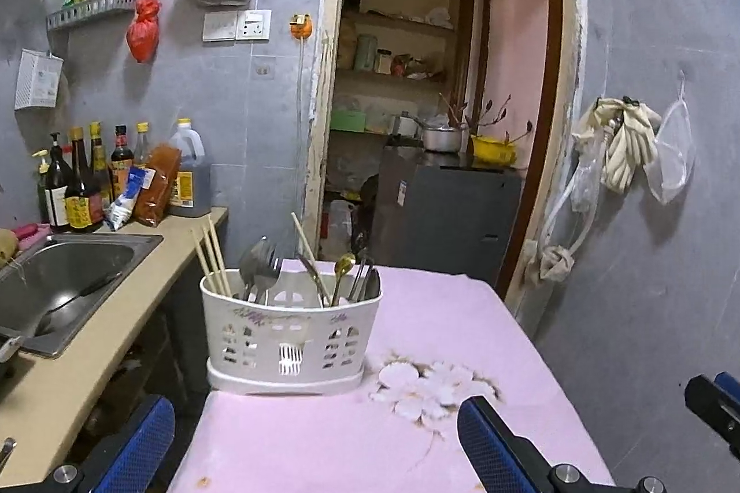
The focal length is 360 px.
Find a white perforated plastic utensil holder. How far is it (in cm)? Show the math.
Location: (291, 345)
Edge pixels: (207, 332), (370, 332)
Span in pixels = 370 - 207 = 163 px
Actual span: about 17.4 cm
Depth = focal length * actual span / span in pixels = 360 * 17.4 / 163 = 38.4 cm
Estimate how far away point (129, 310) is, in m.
0.503
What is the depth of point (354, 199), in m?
1.956
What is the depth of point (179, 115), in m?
0.804
